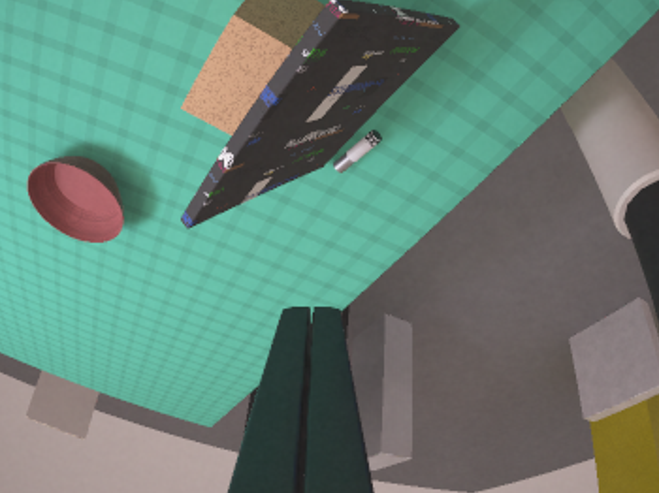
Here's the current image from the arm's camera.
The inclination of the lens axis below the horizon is 40°.
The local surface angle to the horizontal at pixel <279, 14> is 90°.
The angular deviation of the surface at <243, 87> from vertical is 90°.
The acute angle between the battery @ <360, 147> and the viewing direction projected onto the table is 35°.
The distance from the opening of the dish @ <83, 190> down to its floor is 2.7 cm.
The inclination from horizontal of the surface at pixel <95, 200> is 1°.
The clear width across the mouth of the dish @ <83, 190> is 10.2 cm.
